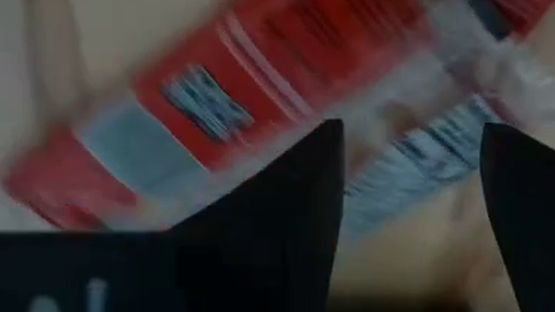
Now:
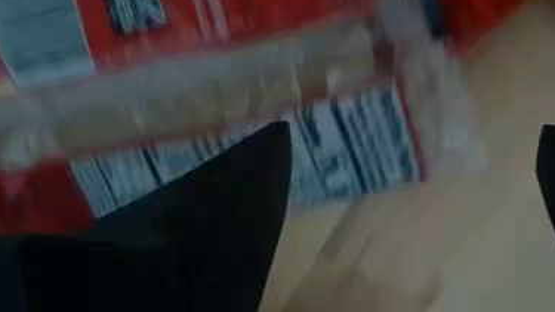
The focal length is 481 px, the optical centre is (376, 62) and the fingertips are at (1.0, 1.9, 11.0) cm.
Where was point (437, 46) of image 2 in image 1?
[505, 41]
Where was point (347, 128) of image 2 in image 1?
[444, 138]
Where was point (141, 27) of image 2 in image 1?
[235, 131]
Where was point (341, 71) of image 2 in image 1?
[422, 101]
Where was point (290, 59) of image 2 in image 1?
[374, 109]
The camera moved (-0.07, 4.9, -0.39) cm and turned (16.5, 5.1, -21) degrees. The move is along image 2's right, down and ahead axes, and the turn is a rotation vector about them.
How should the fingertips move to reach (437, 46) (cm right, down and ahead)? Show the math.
Match in image 1: (505, 41)
Lens distortion: small
With the camera's turn undone = (505, 41) rotated by (-16.5, -5.1, 21) degrees = (438, 220)
Disparity in y = 220 - 46 = 174 px
Pixels from centre = 220 - 62 = 158 px
Depth = (focal length * move down - pixels from centre * move ahead) / disparity = (481 * 4.9 - 158 * (-0.39)) / 174 = (2356.9 - (-61.62)) / 174 = 2418.52 / 174 = 13.9 cm
Right of the camera = (x - centre x) * depth / focal length = (437 - 376) * 13.9 / 481 = 1.8 cm
Down from the camera = (y - centre y) * depth / focal length = (46 - 62) * 13.9 / 481 = -0.5 cm
From the fingertips = (right, down, depth) - fingertips = (1.8, -0.5, 13.9) - (1.0, 1.9, 11.0) = (0.8, -2.4, 2.9) cm
Between the fingers? no
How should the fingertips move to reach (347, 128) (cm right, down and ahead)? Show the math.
Match in image 1: (444, 138)
Lens distortion: small
With the camera's turn undone = (444, 138) rotated by (-16.5, -5.1, 21) degrees = (345, 301)
Disparity in y = 301 - 128 = 173 px
Pixels from centre = 301 - 62 = 239 px
Depth = (focal length * move down - pixels from centre * move ahead) / disparity = (481 * 4.9 - 239 * (-0.39)) / 173 = (2356.9 - (-93.21)) / 173 = 2450.11 / 173 = 14.2 cm
Right of the camera = (x - centre x) * depth / focal length = (347 - 376) * 14.2 / 481 = -0.9 cm
Down from the camera = (y - centre y) * depth / focal length = (128 - 62) * 14.2 / 481 = 1.9 cm
From the fingertips = (right, down, depth) - fingertips = (-0.9, 1.9, 14.2) - (1.0, 1.9, 11.0) = (-1.9, 0.0, 3.2) cm
Between the fingers? no
